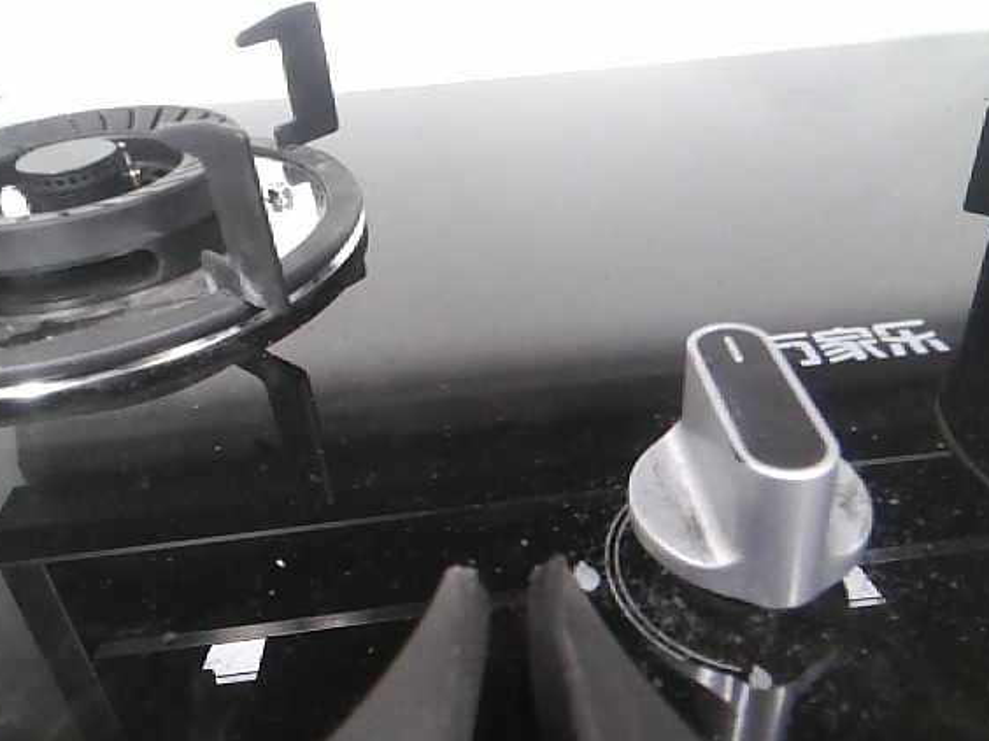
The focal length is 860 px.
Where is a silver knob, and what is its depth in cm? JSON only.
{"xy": [754, 480], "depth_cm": 13.2}
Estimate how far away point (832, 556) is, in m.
0.141
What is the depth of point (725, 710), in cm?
14.1
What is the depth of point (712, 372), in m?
0.150
